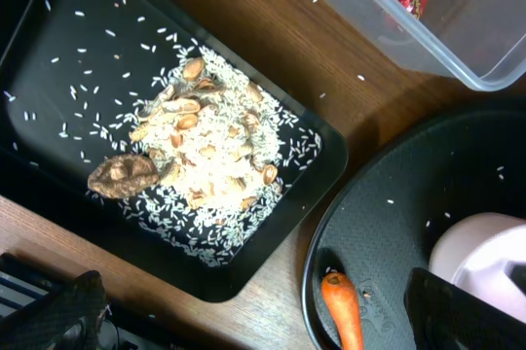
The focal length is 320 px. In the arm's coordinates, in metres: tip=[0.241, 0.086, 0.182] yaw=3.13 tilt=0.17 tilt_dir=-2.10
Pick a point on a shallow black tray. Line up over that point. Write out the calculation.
Shallow black tray: pixel (7, 35)
Going straight down, the gripper lands at: (239, 151)
Error right in the image ≈ -0.169 m
Error up in the image ≈ 0.087 m
Image right, in the arm's axes = (cos(yaw), sin(yaw)) = (cos(3.13), sin(3.13)) = (-1.000, 0.012)
Image up, in the arm's axes = (-sin(yaw), cos(yaw)) = (-0.012, -1.000)
Move = error right * image right + error up * image up = -0.169 * (-1.000, 0.012) + 0.087 * (-0.012, -1.000) = (0.168, -0.089) m
New position = tip + move = (0.241, 0.086) + (0.168, -0.089) = (0.409, -0.003) m
Length of the move = sqrt(0.168^2 + (-0.089)^2) = 0.190 m
Already lined up (within 0.02 m)? 0.190 >= 0.02, so no
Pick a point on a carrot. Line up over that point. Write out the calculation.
Carrot: pixel (340, 296)
Going straight down, the gripper lands at: (239, 151)
Error right in the image ≈ 0.100 m
Error up in the image ≈ -0.147 m
Image right, in the arm's axes = (cos(yaw), sin(yaw)) = (cos(3.13), sin(3.13)) = (-1.000, 0.012)
Image up, in the arm's axes = (-sin(yaw), cos(yaw)) = (-0.012, -1.000)
Move = error right * image right + error up * image up = 0.100 * (-1.000, 0.012) + (-0.147) * (-0.012, -1.000) = (-0.098, 0.148) m
New position = tip + move = (0.241, 0.086) + (-0.098, 0.148) = (0.143, 0.234) m
Length of the move = sqrt((-0.098)^2 + 0.148^2) = 0.178 m
Already lined up (within 0.02 m)? 0.178 >= 0.02, so no
